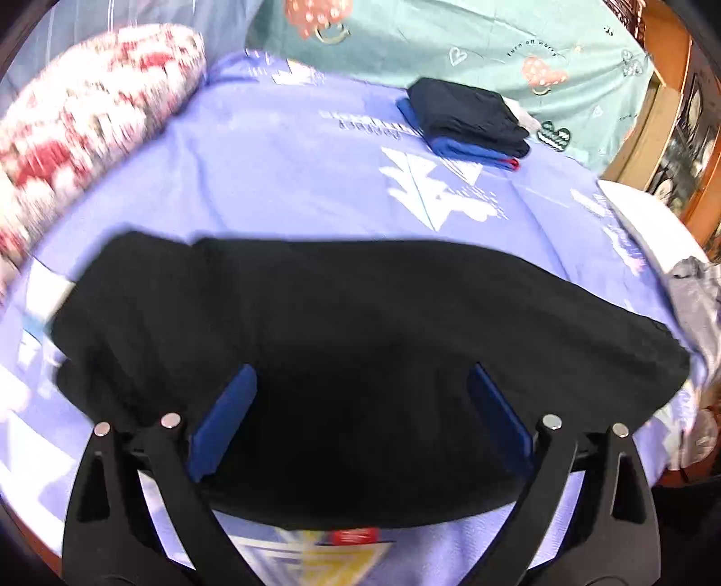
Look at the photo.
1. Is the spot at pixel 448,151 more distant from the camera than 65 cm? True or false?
False
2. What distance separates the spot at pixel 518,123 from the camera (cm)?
About 37.8 cm
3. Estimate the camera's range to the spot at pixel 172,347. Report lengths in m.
About 0.113 m
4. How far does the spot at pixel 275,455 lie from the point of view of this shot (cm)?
About 10.1 cm
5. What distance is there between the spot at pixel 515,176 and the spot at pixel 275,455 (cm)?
About 55.4 cm
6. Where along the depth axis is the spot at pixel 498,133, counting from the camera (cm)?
About 36.9 cm
